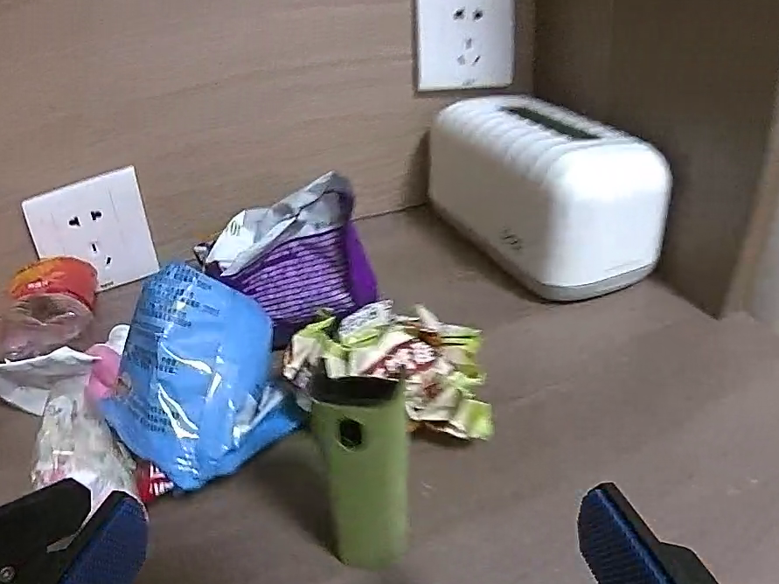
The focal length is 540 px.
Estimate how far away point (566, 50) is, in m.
0.34
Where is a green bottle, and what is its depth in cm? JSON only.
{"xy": [356, 415], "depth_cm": 13.9}
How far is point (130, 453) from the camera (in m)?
0.20
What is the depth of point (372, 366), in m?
0.20
